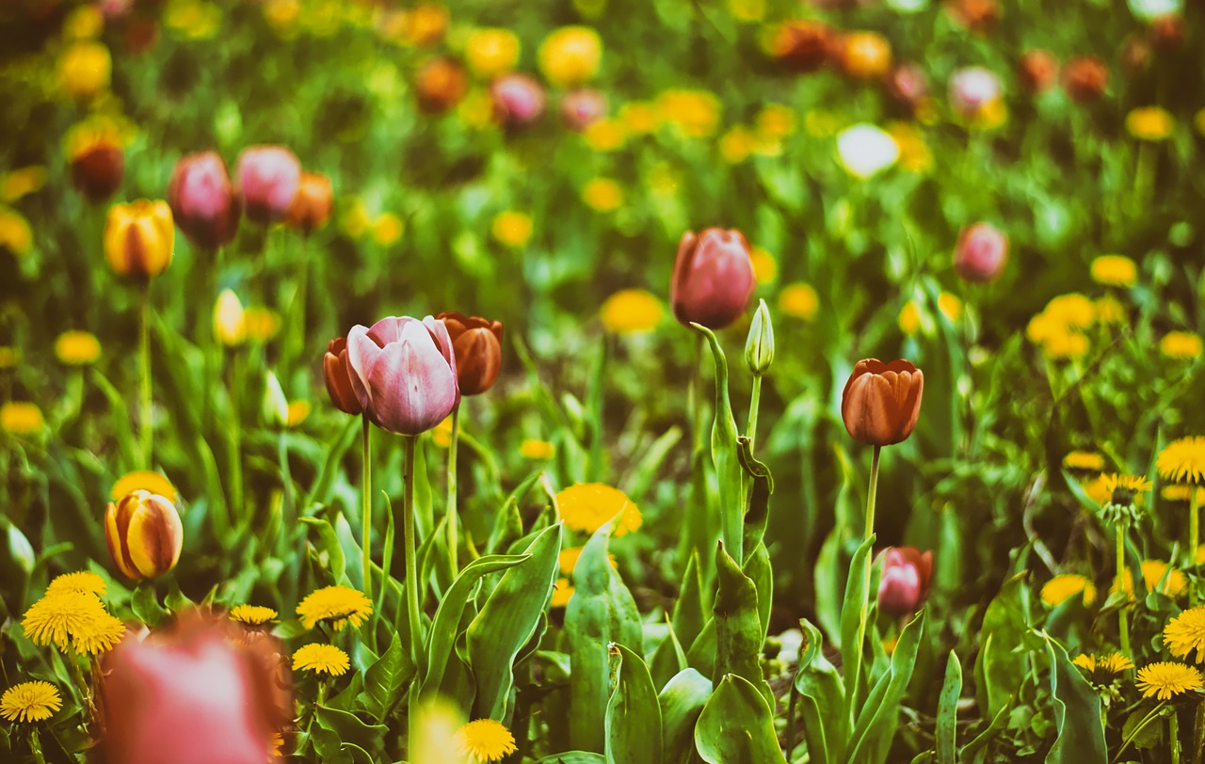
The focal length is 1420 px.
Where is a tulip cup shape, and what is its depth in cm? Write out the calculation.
Pixel: (404, 373)
Opposite edges: (379, 321), (429, 429)
Size in pixels = √((429 - 379)² + (429 - 321)²) = 119 px
True size ≈ 5.4 cm
Depth = focal length · true size / size in pixels = 1420 · 5.4 / 119 = 64.4 cm
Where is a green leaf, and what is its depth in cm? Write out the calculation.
Pixel: (508, 625)
Opposite edges: (473, 716), (554, 526)
Size in pixels = √((554 - 473)² + (716 - 526)²) = 207 px
True size ≈ 10.0 cm
Depth = focal length · true size / size in pixels = 1420 · 10.0 / 207 = 68.6 cm
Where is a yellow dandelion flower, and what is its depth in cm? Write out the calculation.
Pixel: (598, 509)
Opposite edges: (557, 501), (642, 518)
Size in pixels = √((642 - 557)² + (518 - 501)²) = 87 px
True size ≈ 4.9 cm
Depth = focal length · true size / size in pixels = 1420 · 4.9 / 87 = 80.0 cm
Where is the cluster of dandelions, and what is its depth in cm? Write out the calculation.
Pixel: (73, 616)
Opposite edges: (26, 610), (124, 625)
Size in pixels = √((124 - 26)² + (625 - 610)²) = 99 px
True size ≈ 4.6 cm
Depth = focal length · true size / size in pixels = 1420 · 4.6 / 99 = 66.0 cm
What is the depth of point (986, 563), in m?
0.905
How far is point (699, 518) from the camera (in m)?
0.802
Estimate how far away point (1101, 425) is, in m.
0.939
